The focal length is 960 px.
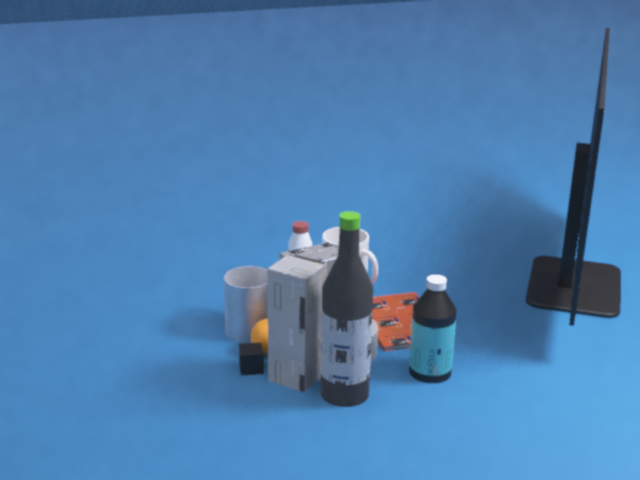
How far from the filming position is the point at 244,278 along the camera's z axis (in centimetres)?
166.7

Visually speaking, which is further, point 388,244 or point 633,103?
point 633,103

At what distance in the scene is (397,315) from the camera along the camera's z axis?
5.599 feet

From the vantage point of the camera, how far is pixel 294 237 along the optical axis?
1.776 m

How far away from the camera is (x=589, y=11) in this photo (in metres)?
4.372

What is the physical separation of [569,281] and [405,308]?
328 mm

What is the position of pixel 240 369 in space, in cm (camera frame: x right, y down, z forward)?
(-12.7, 20.7, 153.1)

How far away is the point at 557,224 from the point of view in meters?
2.115

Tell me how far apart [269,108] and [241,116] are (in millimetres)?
116

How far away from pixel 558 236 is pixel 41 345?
3.582ft

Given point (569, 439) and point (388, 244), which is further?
point (388, 244)

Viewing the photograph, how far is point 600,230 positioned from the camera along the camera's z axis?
2088 mm

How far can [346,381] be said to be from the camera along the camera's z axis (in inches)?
56.71

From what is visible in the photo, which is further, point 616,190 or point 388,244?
point 616,190

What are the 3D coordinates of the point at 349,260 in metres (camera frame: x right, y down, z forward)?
(0.043, 0.030, 1.382)

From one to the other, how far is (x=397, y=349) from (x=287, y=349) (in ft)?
0.746

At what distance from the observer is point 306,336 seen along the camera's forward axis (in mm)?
1457
